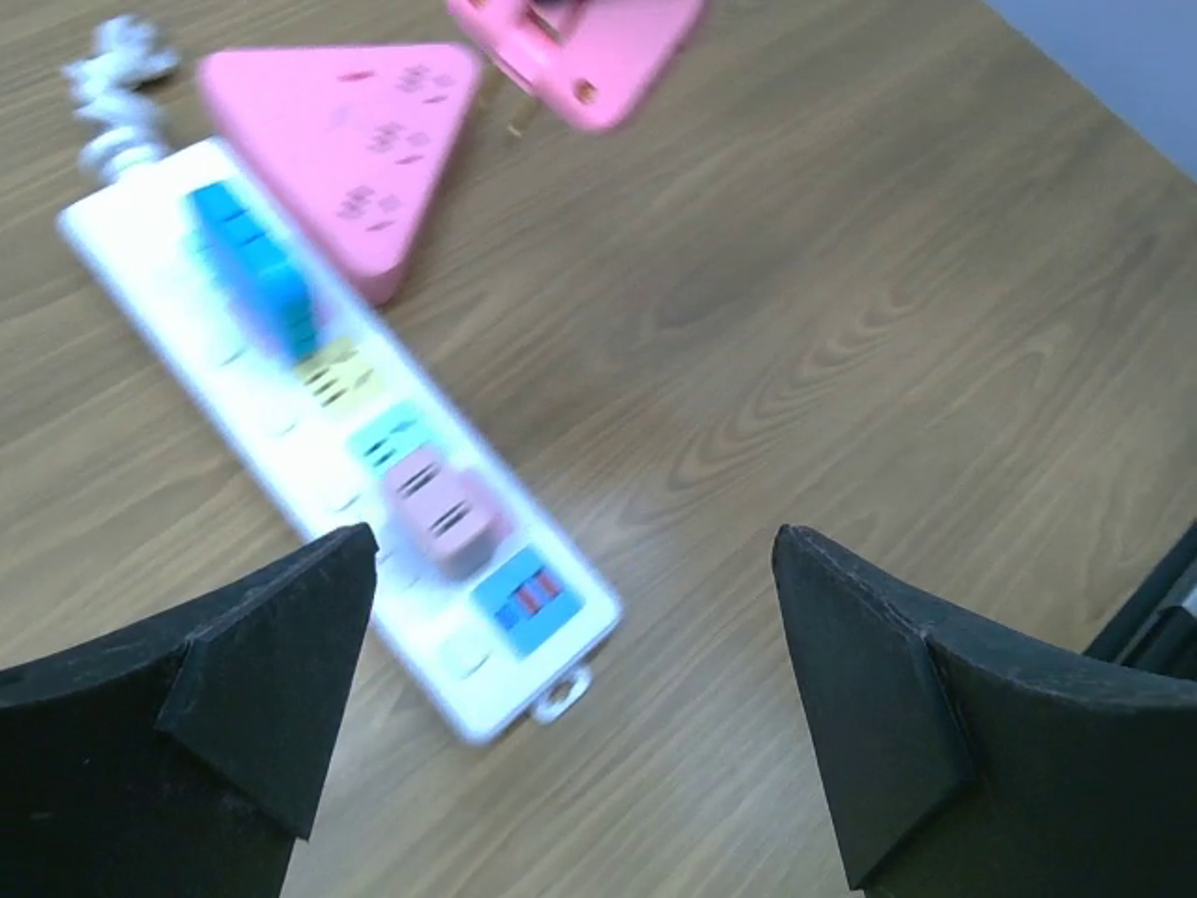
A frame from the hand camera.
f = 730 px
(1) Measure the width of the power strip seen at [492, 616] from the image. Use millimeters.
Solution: ~80 millimeters.
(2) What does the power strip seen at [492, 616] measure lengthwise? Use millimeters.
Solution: ~313 millimeters.
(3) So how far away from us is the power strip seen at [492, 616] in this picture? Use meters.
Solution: ~0.286 meters.
